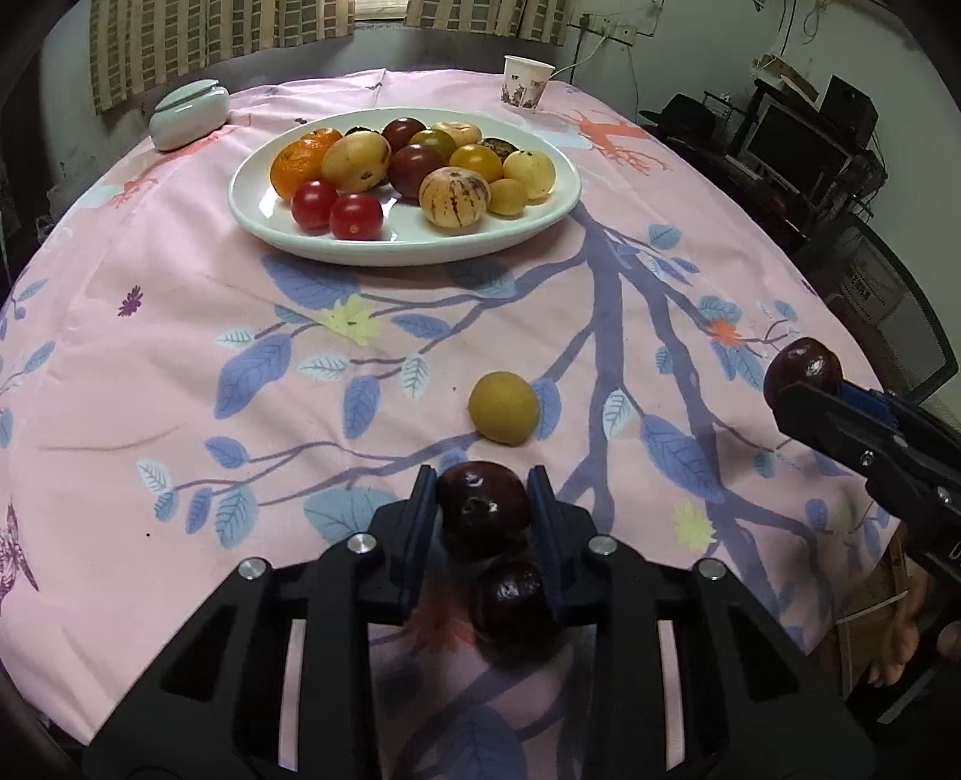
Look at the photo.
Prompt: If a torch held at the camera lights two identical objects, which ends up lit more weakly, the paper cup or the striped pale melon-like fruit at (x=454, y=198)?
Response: the paper cup

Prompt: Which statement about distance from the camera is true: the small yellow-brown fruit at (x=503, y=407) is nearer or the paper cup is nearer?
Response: the small yellow-brown fruit is nearer

